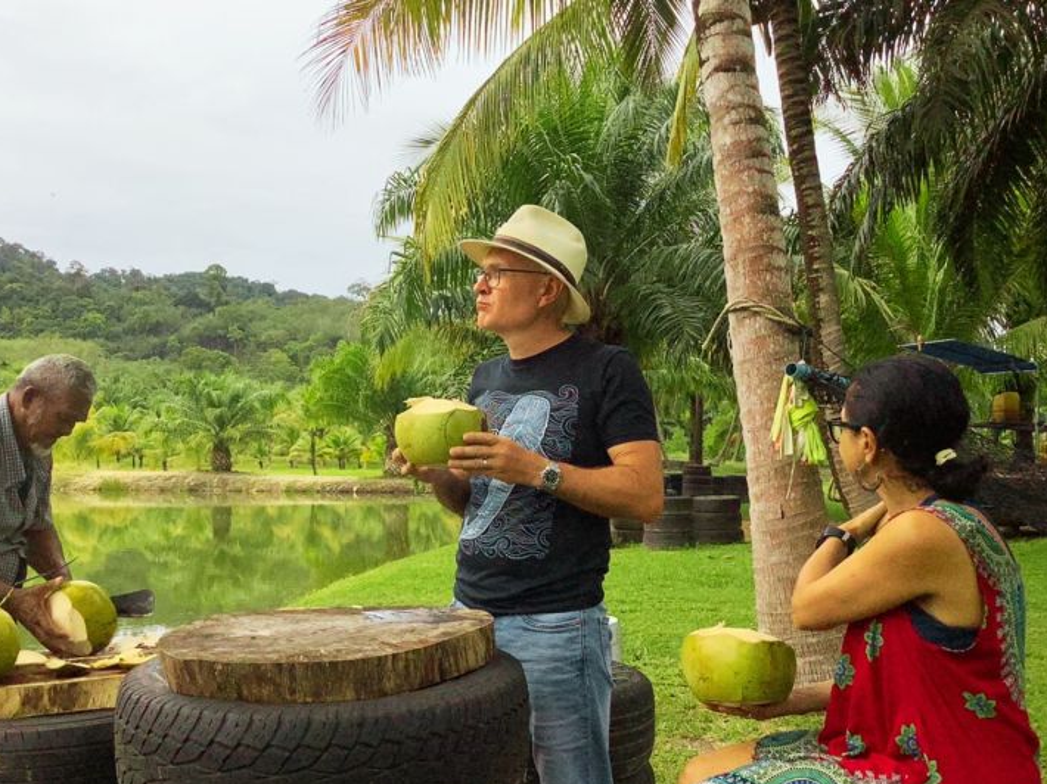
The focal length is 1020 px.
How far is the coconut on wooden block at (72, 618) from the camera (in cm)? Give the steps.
Opposite edges: (49, 595), (90, 653)
Real size ≈ 24.7 cm
Size in pixels = √((90 − 49)² + (653 − 595)²) = 71 px
Distance from the camera = focal length × real size / size in pixels = 1020 × 24.7 / 71 = 354.8 cm
